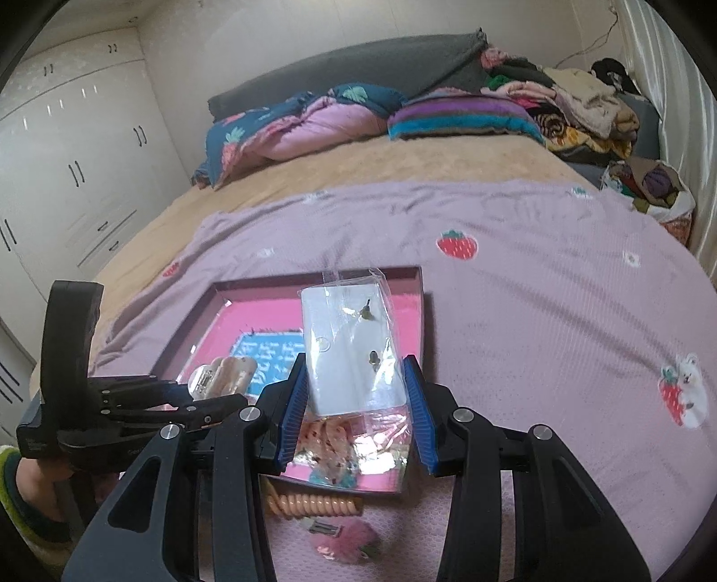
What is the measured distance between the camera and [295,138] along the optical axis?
3.475 ft

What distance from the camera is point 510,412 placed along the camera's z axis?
17.9 cm

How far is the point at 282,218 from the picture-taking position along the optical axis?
55.3 centimetres

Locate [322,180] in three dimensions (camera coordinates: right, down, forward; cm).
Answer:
(-9.8, -33.0, 74.6)

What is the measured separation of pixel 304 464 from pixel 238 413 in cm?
15.2

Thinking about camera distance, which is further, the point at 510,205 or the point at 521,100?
the point at 521,100

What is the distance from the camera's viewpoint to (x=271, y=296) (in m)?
0.36

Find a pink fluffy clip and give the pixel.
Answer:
[345, 537]

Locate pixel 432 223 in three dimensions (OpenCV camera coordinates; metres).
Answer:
(0.120, -0.111, 0.411)

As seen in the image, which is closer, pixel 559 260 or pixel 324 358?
pixel 324 358

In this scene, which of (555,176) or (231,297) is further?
(555,176)

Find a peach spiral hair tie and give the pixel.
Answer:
(314, 504)

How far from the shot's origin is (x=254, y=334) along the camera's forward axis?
323mm

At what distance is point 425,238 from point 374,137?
0.96 metres

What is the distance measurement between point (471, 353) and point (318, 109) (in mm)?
1278

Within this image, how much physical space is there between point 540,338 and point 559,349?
0.079ft

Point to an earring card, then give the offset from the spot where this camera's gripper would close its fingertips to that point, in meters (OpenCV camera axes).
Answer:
(350, 354), offset (-0.004, -0.010, -0.009)

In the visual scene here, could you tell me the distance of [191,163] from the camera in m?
2.22

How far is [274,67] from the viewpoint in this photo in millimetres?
1553

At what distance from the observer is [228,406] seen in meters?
0.17
